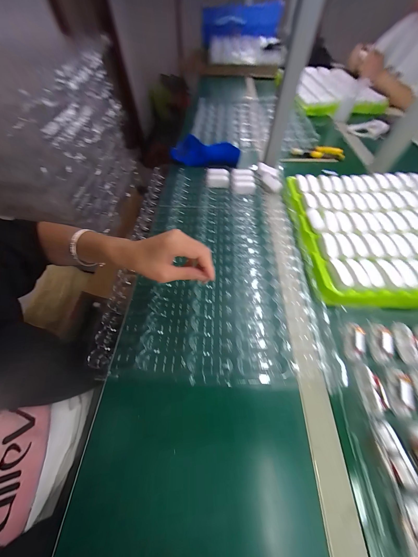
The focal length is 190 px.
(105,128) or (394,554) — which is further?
(105,128)

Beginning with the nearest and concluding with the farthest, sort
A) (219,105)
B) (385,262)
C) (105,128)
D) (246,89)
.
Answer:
(385,262) < (105,128) < (219,105) < (246,89)

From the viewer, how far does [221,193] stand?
0.536 m

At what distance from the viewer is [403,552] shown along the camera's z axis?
0.200 metres

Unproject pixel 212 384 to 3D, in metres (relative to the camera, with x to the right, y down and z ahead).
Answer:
(0.005, 0.162, 0.286)

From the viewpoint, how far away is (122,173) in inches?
38.53

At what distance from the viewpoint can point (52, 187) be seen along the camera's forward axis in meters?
0.598

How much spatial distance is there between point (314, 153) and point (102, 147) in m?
0.835

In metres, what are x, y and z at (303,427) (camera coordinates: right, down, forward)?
(0.135, 0.212, 0.267)

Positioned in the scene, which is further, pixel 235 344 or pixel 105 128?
pixel 105 128

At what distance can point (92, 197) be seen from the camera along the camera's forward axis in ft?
2.404

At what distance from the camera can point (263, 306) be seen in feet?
1.160

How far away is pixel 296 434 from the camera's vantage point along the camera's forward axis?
0.265m

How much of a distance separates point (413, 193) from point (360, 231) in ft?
0.751

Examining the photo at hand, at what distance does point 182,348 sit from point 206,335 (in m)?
0.045

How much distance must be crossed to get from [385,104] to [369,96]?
11.0 centimetres

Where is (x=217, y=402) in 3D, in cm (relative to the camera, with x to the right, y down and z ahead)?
(1.4, 19.4, 29.4)

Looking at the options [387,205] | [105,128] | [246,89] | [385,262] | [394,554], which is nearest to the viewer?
[394,554]

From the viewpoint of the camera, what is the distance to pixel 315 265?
376mm

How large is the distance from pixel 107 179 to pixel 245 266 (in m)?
0.813

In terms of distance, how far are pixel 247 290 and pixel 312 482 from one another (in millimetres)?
277

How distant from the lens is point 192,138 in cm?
64.0

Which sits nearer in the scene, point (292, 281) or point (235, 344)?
point (235, 344)
